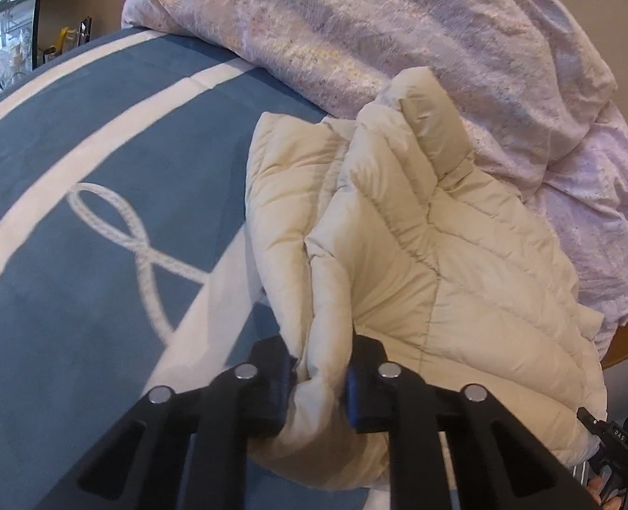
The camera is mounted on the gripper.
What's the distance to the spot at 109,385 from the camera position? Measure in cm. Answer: 9.4
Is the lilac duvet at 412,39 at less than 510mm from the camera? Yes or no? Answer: yes
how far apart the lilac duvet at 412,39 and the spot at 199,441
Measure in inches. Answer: 13.3
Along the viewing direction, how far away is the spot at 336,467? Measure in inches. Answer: 3.0
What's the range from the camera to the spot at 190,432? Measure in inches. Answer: 2.5
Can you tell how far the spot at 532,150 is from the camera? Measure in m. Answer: 0.270
